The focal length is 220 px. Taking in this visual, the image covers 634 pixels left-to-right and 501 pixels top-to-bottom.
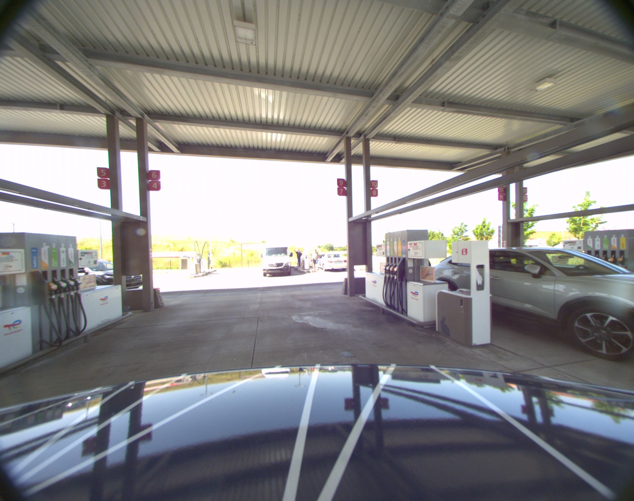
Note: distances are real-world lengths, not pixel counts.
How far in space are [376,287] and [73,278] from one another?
6.53 meters

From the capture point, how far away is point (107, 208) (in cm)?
610

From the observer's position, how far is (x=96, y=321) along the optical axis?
4.68 meters

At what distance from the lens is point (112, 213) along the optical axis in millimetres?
6151

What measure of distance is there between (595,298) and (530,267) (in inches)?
34.7

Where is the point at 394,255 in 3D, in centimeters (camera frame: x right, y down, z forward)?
(178, 5, 517)

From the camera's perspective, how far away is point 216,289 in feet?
36.7

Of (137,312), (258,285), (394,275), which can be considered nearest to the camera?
(394,275)

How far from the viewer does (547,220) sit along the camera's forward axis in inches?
311

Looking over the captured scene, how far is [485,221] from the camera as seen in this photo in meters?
28.2

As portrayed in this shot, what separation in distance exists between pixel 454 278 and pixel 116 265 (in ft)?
29.3

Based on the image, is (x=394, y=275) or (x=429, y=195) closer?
(x=429, y=195)

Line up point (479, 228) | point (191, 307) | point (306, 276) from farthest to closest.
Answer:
point (479, 228), point (306, 276), point (191, 307)

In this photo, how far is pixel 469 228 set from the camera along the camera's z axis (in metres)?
34.2

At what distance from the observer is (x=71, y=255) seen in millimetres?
4193

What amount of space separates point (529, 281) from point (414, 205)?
2293 millimetres

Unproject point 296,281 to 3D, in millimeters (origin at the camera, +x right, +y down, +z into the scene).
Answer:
(-1276, 1697, 13126)

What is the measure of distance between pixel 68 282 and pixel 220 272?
1556 cm

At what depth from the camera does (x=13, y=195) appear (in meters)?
3.11

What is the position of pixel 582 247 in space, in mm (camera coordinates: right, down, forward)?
(8457, -185, 7136)

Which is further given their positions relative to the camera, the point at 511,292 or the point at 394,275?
the point at 394,275

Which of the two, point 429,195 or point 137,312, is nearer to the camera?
point 429,195

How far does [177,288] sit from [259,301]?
6.50 metres
